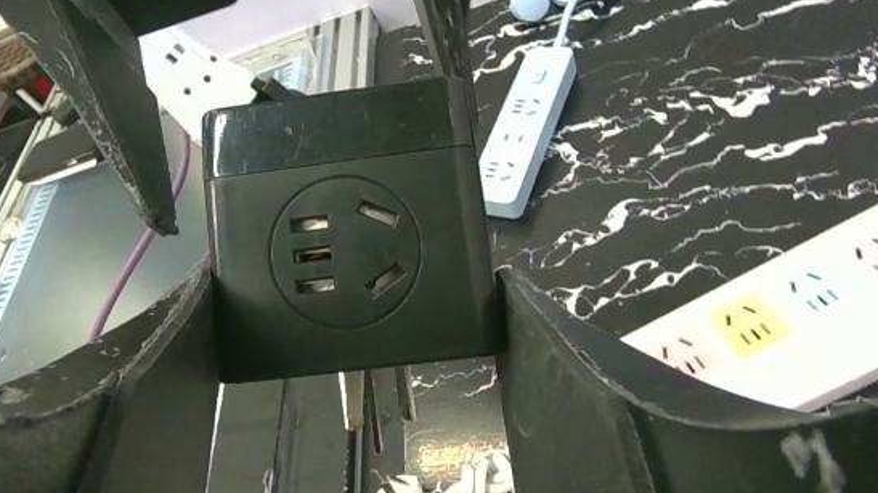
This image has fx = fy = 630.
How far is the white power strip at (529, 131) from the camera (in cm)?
54.2
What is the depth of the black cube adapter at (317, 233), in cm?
13.0
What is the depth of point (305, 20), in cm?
81.4
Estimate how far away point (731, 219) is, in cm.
44.0
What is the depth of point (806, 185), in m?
0.43
